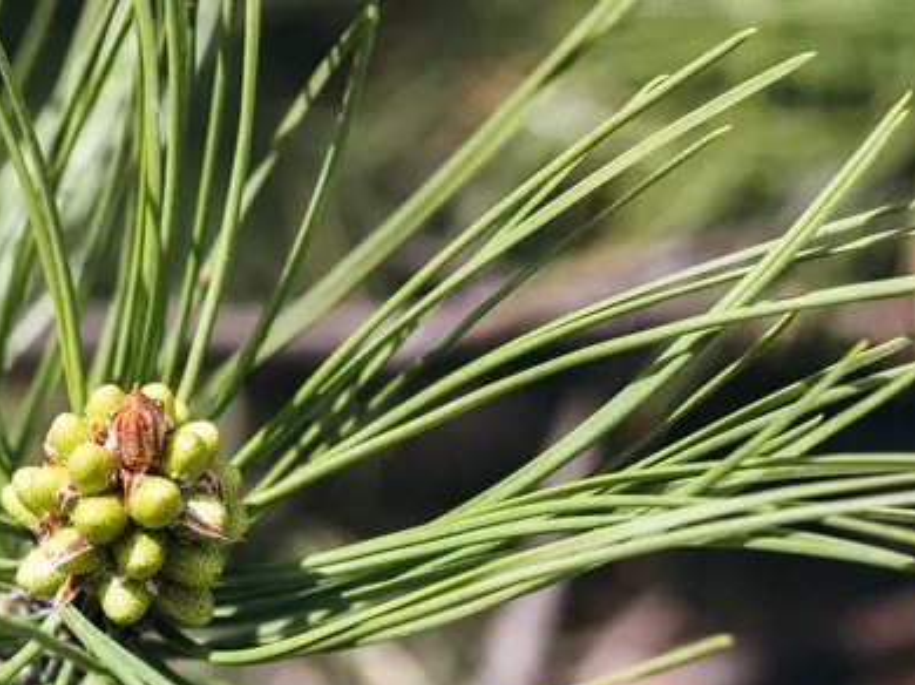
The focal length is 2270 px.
the pine bud cluster seen at (130, 507) camera distance: 273 mm
distance the pine bud cluster seen at (130, 507) to the brown bud scale seen at (137, 432): 9 mm
the pine bud cluster seen at (130, 507) span across: 28 mm
breadth of the brown bud scale: 7 mm
